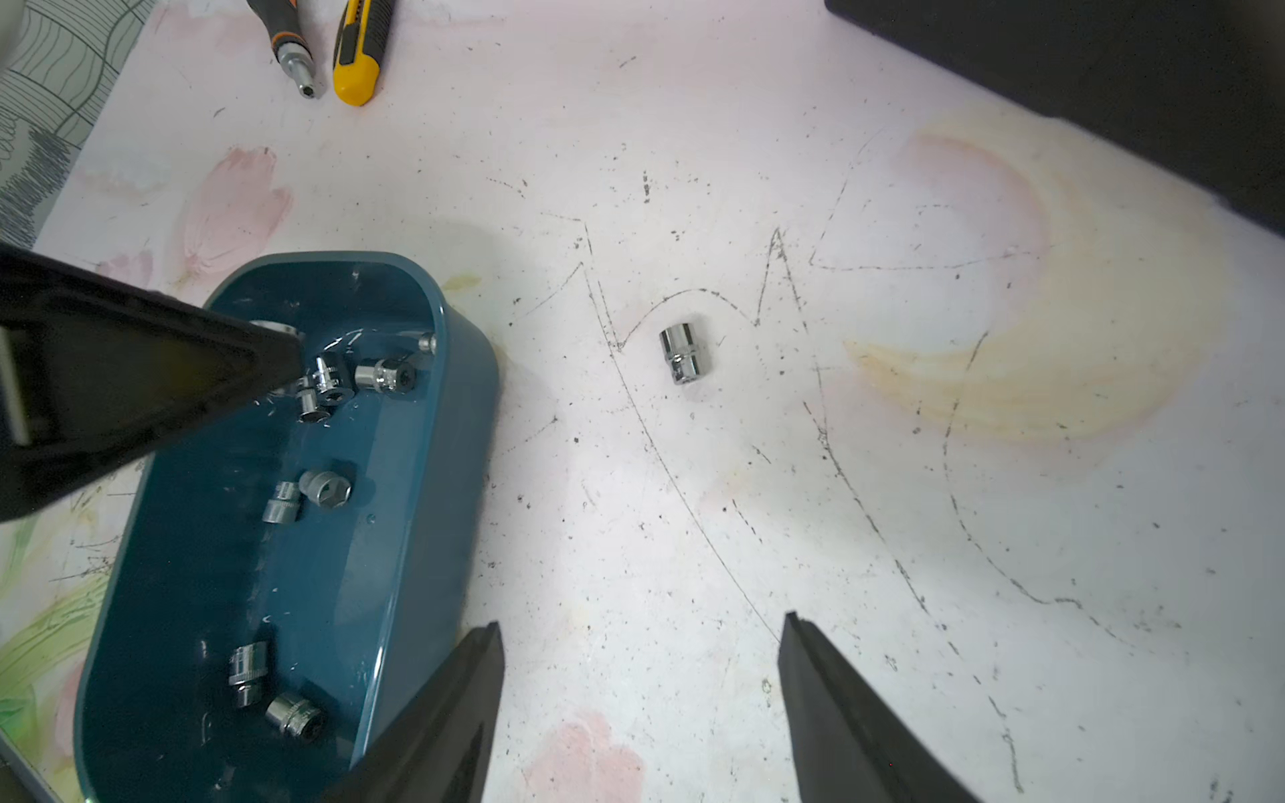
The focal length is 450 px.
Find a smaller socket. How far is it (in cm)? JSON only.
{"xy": [296, 717], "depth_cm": 23.3}
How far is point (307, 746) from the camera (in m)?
0.24
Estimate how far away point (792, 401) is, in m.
0.21
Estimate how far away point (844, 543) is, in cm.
19.7
